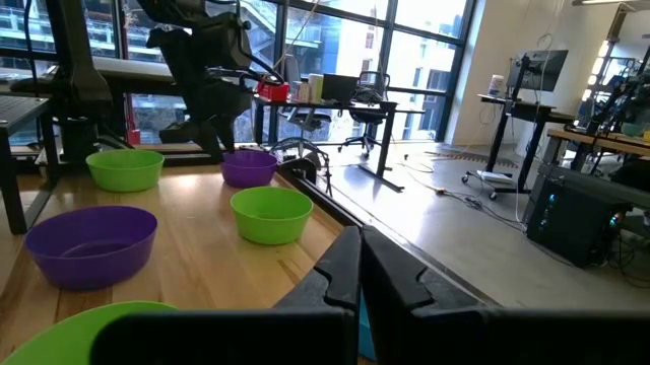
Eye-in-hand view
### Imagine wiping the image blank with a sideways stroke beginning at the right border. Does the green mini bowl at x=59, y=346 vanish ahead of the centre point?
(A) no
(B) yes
(A) no

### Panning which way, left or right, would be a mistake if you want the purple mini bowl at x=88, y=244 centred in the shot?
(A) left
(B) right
(B) right

